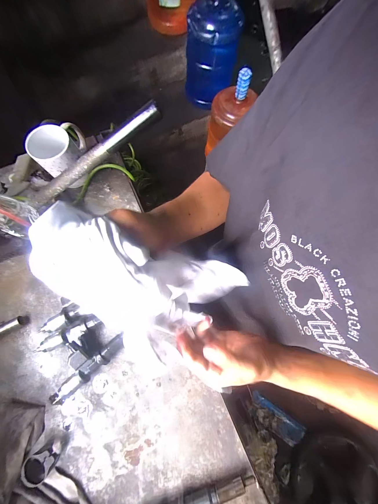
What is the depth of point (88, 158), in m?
0.306
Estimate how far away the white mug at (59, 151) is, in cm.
42.4
